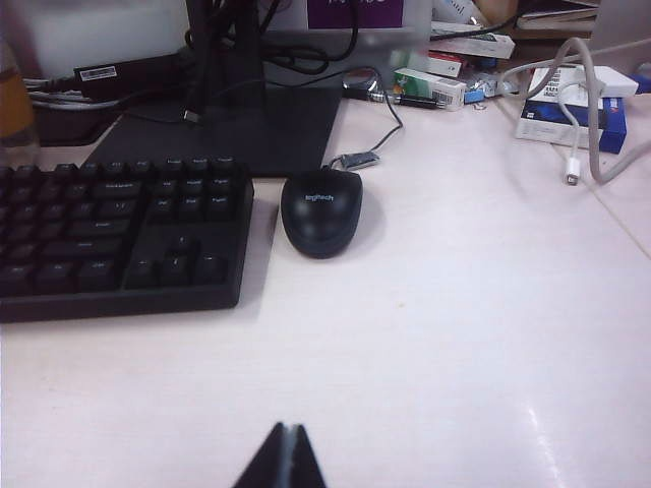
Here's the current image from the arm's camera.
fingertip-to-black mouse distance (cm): 24.5
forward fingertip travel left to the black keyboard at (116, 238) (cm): 19.8
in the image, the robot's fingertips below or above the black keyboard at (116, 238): below
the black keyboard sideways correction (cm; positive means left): +13.3
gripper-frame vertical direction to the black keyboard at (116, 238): down
